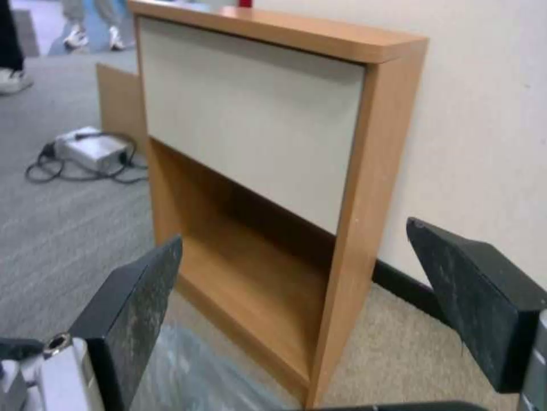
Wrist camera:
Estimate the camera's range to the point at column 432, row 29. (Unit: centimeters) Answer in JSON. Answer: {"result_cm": 52}
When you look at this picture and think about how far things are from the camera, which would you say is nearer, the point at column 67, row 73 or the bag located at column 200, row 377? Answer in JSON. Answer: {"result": "bag located at column 200, row 377"}
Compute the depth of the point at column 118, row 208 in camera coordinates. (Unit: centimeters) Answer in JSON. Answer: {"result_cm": 83}
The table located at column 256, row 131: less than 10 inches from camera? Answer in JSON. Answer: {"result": false}
